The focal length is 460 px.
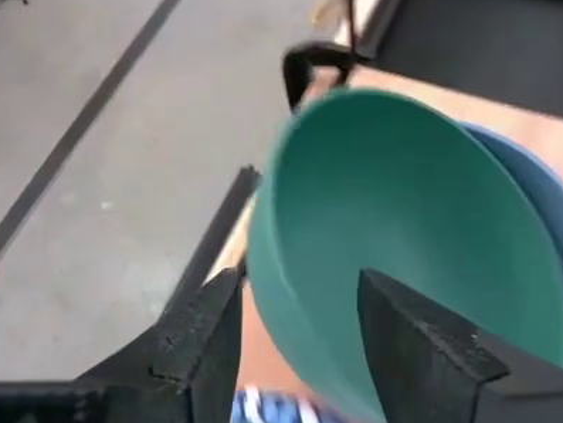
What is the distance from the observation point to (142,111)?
150.9 centimetres

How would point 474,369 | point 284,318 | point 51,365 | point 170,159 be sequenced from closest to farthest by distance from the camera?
1. point 474,369
2. point 284,318
3. point 51,365
4. point 170,159

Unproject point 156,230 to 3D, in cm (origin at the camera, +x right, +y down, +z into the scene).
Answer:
(-36.5, 5.6, 132.5)

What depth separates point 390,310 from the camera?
0.086 meters

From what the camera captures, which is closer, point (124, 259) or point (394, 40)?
point (394, 40)

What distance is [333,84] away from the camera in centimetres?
39.8

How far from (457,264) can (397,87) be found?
0.525 feet

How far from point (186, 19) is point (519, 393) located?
1777mm

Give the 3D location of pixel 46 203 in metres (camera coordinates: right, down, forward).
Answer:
(-0.760, -0.025, 1.441)

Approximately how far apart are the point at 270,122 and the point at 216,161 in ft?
0.654

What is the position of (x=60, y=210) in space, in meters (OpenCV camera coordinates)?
(-0.704, -0.002, 1.422)

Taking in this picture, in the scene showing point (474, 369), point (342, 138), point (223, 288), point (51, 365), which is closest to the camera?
point (474, 369)

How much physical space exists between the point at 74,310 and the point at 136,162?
0.481 m

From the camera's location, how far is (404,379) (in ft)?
0.266

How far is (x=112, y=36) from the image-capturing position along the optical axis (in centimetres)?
169.6

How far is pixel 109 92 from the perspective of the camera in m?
1.583

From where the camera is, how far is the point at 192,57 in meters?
1.559

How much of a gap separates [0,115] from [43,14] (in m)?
0.489

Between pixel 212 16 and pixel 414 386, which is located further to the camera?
pixel 212 16

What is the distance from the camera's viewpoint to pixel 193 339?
2.72 inches

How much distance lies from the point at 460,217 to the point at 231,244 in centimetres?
18.0

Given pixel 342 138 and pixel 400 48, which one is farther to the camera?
pixel 400 48

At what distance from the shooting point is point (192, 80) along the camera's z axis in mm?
1519
